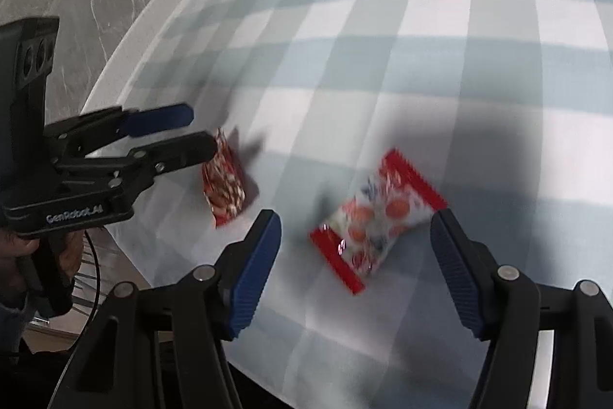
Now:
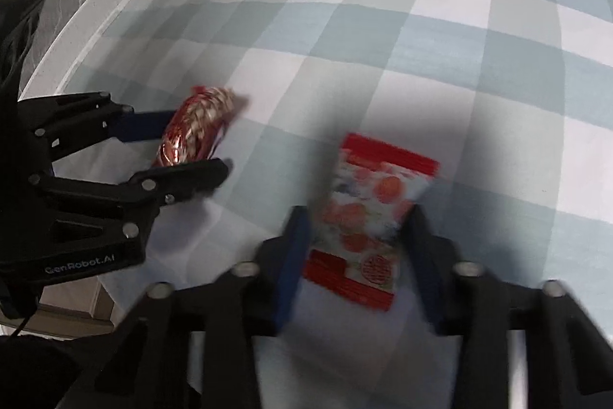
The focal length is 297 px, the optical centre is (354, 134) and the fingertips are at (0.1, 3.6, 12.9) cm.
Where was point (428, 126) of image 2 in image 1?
[419, 137]
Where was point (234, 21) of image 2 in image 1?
[250, 63]
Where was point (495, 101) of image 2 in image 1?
[477, 104]
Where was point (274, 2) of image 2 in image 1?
[281, 42]
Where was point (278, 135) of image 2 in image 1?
[299, 164]
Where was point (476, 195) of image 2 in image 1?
[463, 192]
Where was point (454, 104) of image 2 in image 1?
[441, 114]
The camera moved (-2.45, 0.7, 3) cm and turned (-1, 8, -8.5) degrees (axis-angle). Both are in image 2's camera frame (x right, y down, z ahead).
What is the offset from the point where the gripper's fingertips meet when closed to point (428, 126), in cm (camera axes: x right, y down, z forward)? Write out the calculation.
Match in image 1: (419, 137)
Lens distortion: small
With the camera's turn undone = (419, 137) rotated by (1, -8, 8.5) degrees = (376, 138)
Shift in x = 376 - 428 = -52 px
Pixels from centre = 376 - 354 = 22 px
Depth = (focal length * move right - pixels from centre * move ahead) / shift = (297 * (-2.45) - 22 * 3) / (-52) = (-727.65 - 66) / (-52) = -793.65 / (-52) = 15.3 cm
Right of the camera = (x - centre x) * depth / focal length = (428 - 354) * 15.3 / 297 = 3.8 cm
Down from the camera = (y - centre y) * depth / focal length = (126 - 134) * 15.3 / 297 = -0.4 cm
From the fingertips = (right, down, depth) - fingertips = (3.8, -0.4, 15.3) - (0.1, 3.6, 12.9) = (3.7, -4.0, 2.4) cm
Between the fingers? no
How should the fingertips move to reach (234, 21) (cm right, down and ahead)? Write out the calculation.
Match in image 1: (250, 63)
Lens distortion: too large to triangulate
Estimated depth ~ 23.6 cm
Right of the camera ~ -10.8 cm
Down from the camera ~ -10.1 cm
From the fingertips = (right, down, depth) - fingertips = (-10.8, -10.1, 23.6) - (0.1, 3.6, 12.9) = (-10.9, -13.7, 10.7) cm
Between the fingers? no
